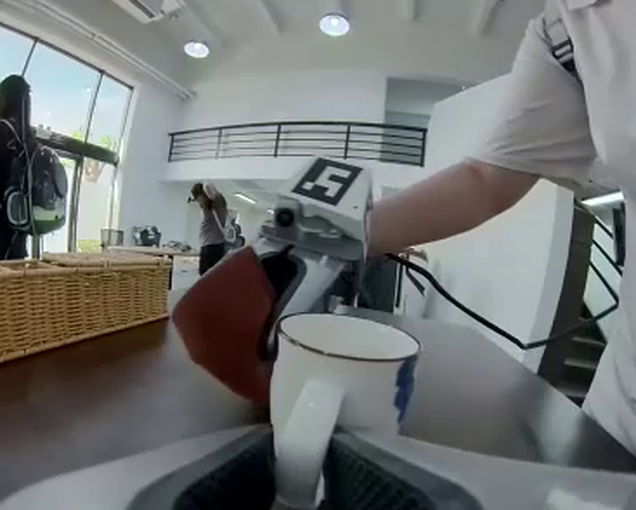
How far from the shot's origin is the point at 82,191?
4.455 metres

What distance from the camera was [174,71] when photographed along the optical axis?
5684 millimetres

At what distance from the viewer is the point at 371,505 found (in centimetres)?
6.2

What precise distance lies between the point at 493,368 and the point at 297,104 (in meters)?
6.324

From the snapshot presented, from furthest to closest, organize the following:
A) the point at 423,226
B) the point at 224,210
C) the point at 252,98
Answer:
the point at 252,98 > the point at 224,210 > the point at 423,226

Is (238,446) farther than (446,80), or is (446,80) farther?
(446,80)

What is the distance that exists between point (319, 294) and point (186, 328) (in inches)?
3.99

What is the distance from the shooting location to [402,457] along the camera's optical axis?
0.068 meters

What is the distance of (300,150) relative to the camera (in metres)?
5.639

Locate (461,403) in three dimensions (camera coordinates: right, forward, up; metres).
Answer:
(0.162, 0.241, -0.157)

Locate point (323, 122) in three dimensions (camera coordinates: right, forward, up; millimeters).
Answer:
(137, 5416, 2835)

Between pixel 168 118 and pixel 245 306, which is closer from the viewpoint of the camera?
pixel 245 306

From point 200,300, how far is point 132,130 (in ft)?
24.568

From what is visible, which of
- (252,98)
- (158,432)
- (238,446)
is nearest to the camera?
(238,446)

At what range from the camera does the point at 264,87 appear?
5.719m

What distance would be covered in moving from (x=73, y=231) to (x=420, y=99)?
25.355 ft

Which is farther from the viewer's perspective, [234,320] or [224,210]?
[224,210]

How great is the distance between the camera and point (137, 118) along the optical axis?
5.381 metres

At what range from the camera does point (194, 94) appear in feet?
20.389

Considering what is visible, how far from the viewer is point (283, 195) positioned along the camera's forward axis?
0.802 ft

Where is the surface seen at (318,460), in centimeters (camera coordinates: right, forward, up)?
(0.1, 8.0, -7.7)

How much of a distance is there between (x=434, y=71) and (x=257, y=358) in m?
6.524
